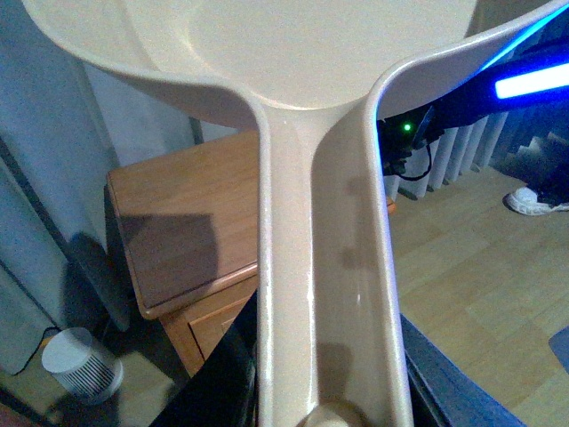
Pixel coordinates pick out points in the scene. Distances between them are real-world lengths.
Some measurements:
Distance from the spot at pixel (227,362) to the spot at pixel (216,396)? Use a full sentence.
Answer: The spot at pixel (216,396) and the spot at pixel (227,362) sit about 8 millimetres from each other.
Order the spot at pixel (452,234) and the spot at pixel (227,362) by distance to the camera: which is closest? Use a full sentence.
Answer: Checking the spot at pixel (452,234) against the spot at pixel (227,362), the one with less depth is the spot at pixel (227,362).
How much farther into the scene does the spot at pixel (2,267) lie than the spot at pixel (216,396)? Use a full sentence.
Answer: The additional distance from the camera to the spot at pixel (2,267), beyond the spot at pixel (216,396), is 704 millimetres.
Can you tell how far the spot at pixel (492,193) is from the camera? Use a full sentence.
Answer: Seen from the camera, the spot at pixel (492,193) lies at a depth of 1421 millimetres.
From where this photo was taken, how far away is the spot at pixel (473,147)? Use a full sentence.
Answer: The spot at pixel (473,147) appears at a camera distance of 1423 millimetres.
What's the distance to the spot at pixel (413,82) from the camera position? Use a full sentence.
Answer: From the viewpoint of this photo, the spot at pixel (413,82) is 89 millimetres away.
